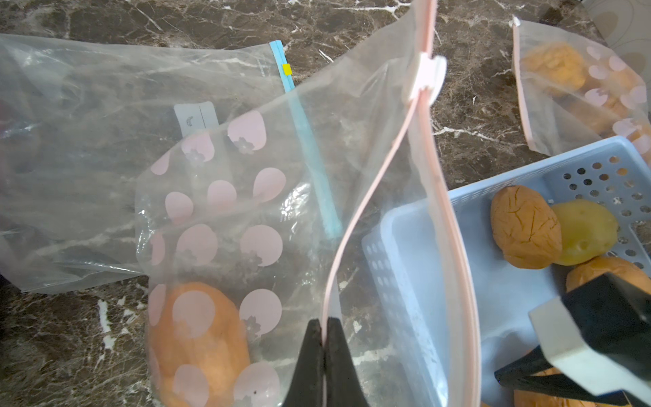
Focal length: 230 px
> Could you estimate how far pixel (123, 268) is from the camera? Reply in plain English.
The depth at pixel (123, 268) is 20.4 centimeters.
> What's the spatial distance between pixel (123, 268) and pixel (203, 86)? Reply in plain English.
Taking depth into account, pixel (123, 268) and pixel (203, 86) are 19.7 centimeters apart.
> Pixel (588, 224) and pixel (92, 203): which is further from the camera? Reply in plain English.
Of pixel (588, 224) and pixel (92, 203), the more remote from the camera is pixel (588, 224).
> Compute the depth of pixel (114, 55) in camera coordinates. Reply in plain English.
The image puts pixel (114, 55) at a depth of 25.9 centimeters.
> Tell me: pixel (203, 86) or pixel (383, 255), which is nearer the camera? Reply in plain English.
Between pixel (383, 255) and pixel (203, 86), the nearer to the camera turns out to be pixel (383, 255).
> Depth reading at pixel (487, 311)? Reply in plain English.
In this image, the depth of pixel (487, 311) is roughly 25.9 centimeters.
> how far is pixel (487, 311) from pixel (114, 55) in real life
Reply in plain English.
The vector from pixel (114, 55) to pixel (487, 311) has a length of 50.5 centimeters.
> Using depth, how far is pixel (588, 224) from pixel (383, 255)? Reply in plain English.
The straight-line distance between pixel (588, 224) and pixel (383, 255) is 26.8 centimeters.
